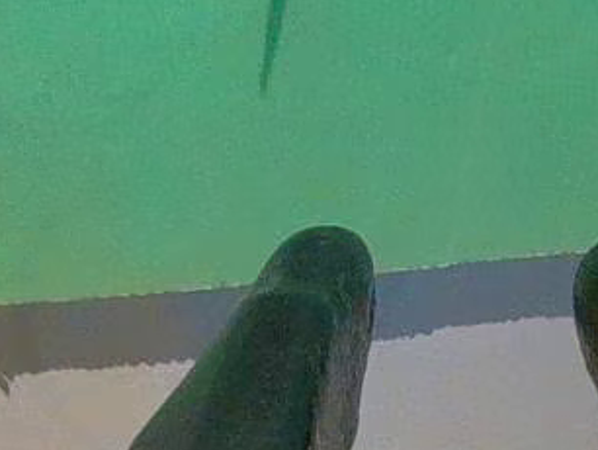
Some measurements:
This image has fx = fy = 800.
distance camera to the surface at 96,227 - 25cm
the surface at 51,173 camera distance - 23cm
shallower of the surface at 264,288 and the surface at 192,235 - the surface at 264,288
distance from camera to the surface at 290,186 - 25cm
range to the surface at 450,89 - 24cm
